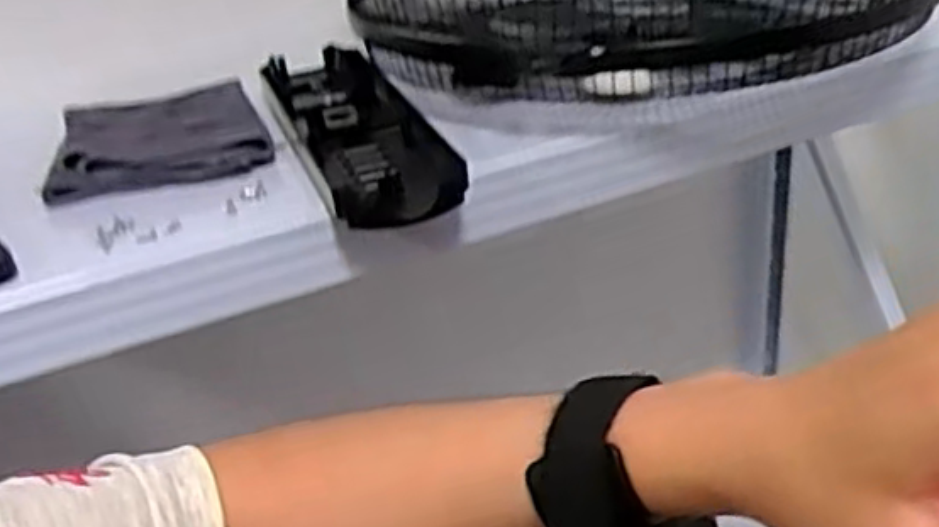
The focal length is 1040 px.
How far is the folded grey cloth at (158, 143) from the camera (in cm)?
79.8
